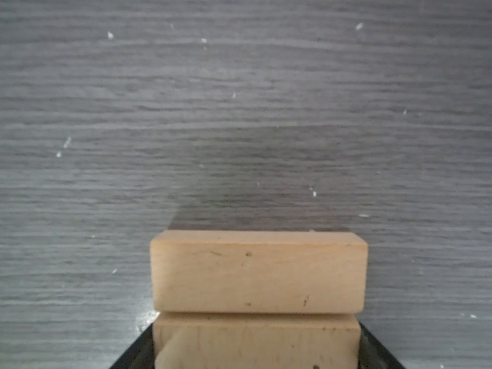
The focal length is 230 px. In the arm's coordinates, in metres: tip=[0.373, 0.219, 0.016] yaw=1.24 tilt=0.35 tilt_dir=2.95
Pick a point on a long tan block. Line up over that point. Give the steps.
Long tan block: pixel (256, 350)
Where the gripper would land: (265, 331)
Offset right in the picture ≈ -0.002 m
Offset up in the picture ≈ 0.008 m, ignoring height (the point only appears below the landing spot because of the viewpoint)
Picture right, in the arm's axes = (cos(yaw), sin(yaw)) = (cos(1.24), sin(1.24)) = (0.325, 0.946)
Picture up, in the arm's axes = (-sin(yaw), cos(yaw)) = (-0.946, 0.325)
Move = offset right · picture right + offset up · picture up = -0.002 · (0.325, 0.946) + 0.008 · (-0.946, 0.325) = (-0.008, 0.001) m
Target = tip + move = (0.373, 0.219) + (-0.008, 0.001) = (0.365, 0.220) m
Distance to move = √((-0.008)² + 0.001²) = 0.008 m
Lined up to begin with (within 0.02 m)? 0.008 < 0.02, so yes
